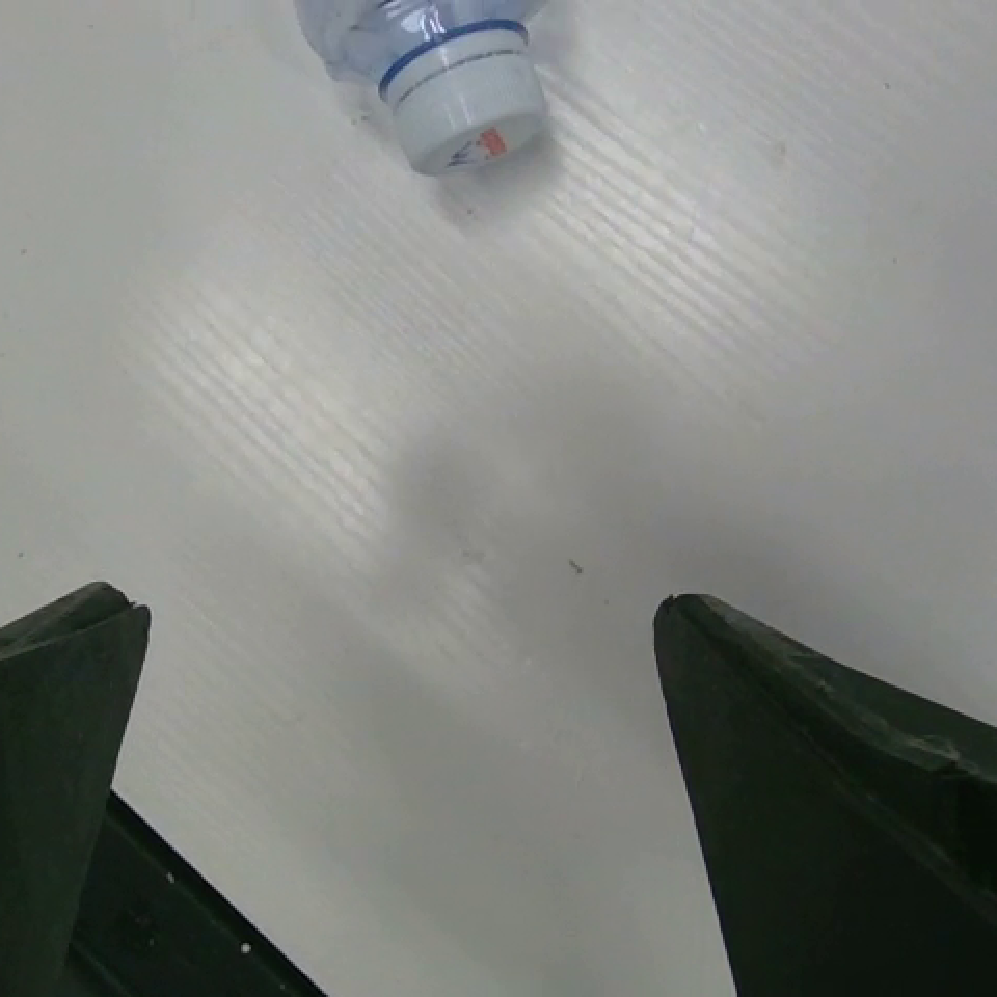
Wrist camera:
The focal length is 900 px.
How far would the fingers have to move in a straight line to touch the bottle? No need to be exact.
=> 0.11 meters
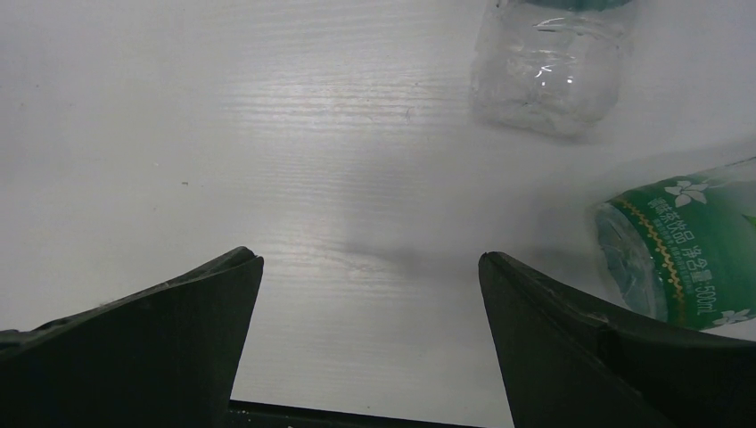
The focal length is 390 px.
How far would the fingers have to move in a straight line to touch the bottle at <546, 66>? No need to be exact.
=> 0.14 meters
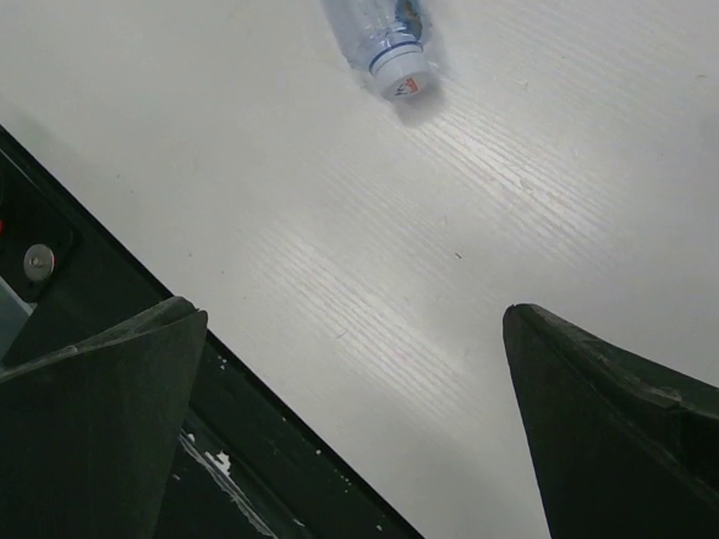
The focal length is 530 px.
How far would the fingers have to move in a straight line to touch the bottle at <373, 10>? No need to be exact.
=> 0.26 meters
